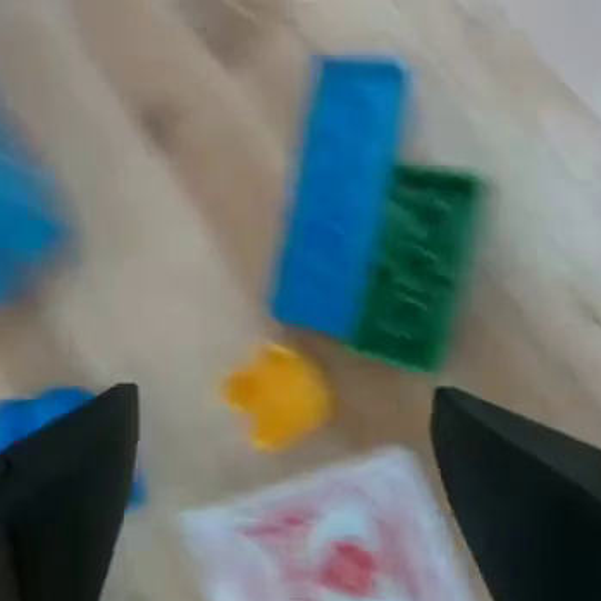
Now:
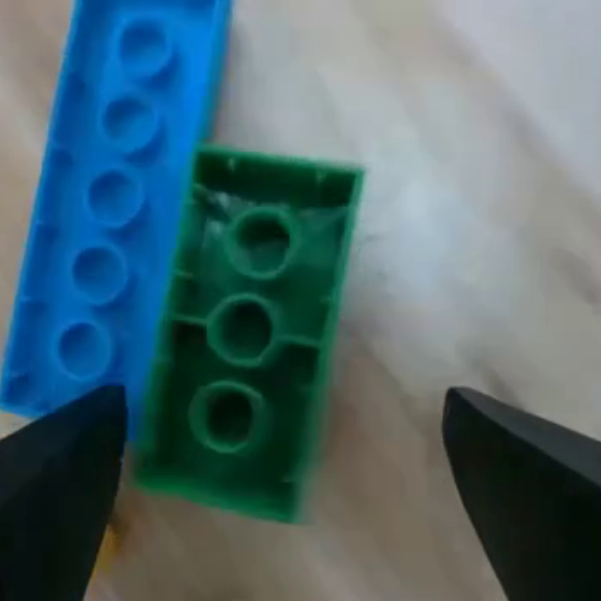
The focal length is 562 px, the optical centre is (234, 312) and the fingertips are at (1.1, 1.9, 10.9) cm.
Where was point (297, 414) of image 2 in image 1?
[440, 311]
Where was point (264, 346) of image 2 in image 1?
[426, 278]
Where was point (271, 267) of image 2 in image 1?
[430, 231]
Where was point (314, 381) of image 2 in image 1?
[452, 293]
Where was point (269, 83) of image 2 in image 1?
[431, 118]
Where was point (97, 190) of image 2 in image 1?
[326, 185]
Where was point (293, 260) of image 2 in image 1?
[446, 230]
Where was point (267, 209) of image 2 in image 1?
[428, 197]
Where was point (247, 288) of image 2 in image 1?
[415, 243]
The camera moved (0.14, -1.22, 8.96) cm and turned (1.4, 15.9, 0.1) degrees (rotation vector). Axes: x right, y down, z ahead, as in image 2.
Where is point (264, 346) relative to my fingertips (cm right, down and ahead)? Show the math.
Same point in image 1: (426, 278)
Lens distortion: small
With the camera's turn undone = (426, 278) rotated by (-1.4, -15.9, -0.1) degrees = (263, 293)
Shift in y = 293 - 346 = -53 px
Pixels from centre = 293 - 312 = -19 px
Depth = (focal length * move down - pixels from centre * move ahead) / shift = (562 * (-1.22) - (-19) * 8.96) / (-53) = (-685.64 - (-170.24)) / (-53) = -515.4 / (-53) = 9.7 cm
Right of the camera = (x - centre x) * depth / focal length = (264 - 234) * 9.7 / 562 = 0.5 cm
Down from the camera = (y - centre y) * depth / focal length = (346 - 312) * 9.7 / 562 = 0.6 cm
From the fingertips = (right, down, depth) - fingertips = (0.5, 0.6, 9.7) - (1.1, 1.9, 10.9) = (-0.6, -1.3, -1.2) cm
Would closing now pinch that exact spot? maybe
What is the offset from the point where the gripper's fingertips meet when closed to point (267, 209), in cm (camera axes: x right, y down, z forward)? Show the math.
Same point in image 1: (428, 197)
Lens distortion: small, but there's too little parallax to triangulate reliably
Estimated depth: about 9.7 cm
Right of the camera = (x - centre x) * depth / focal length = (267 - 234) * 9.7 / 562 = 0.6 cm
Down from the camera = (y - centre y) * depth / focal length = (209 - 312) * 9.7 / 562 = -1.8 cm
From the fingertips = (right, down, depth) - fingertips = (0.6, -1.8, 9.7) - (1.1, 1.9, 10.9) = (-0.5, -3.7, -1.2) cm
Would closing now pinch that exact spot? no
